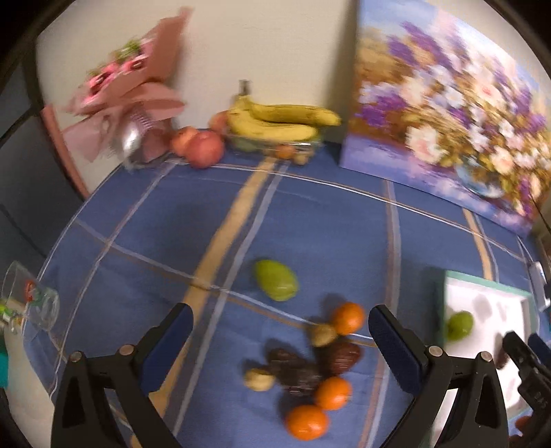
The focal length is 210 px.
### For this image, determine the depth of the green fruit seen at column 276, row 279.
0.214m

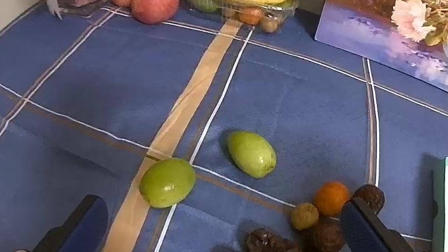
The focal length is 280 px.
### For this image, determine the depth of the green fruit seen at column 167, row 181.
0.225m

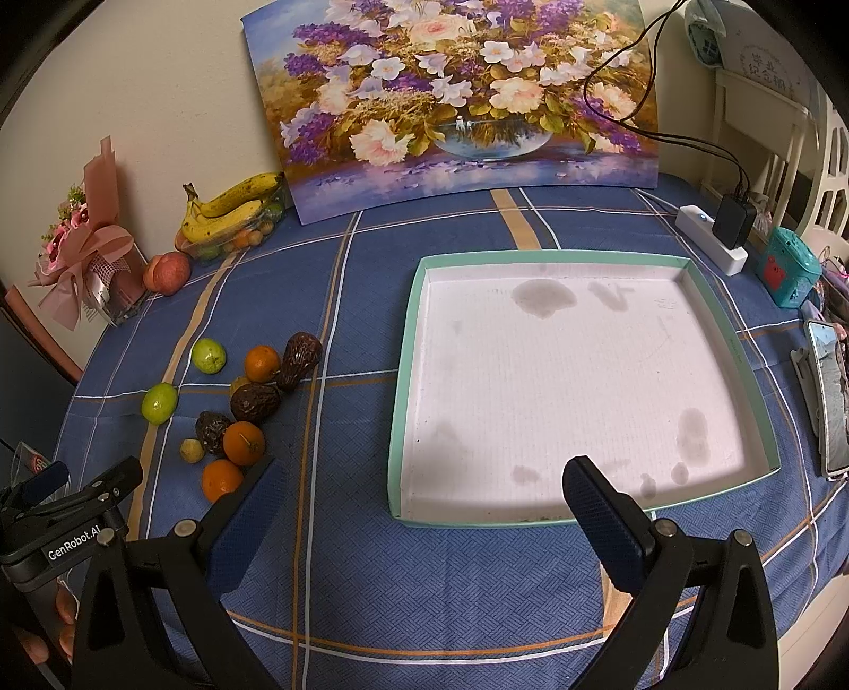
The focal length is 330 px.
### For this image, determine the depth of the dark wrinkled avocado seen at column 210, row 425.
0.232m

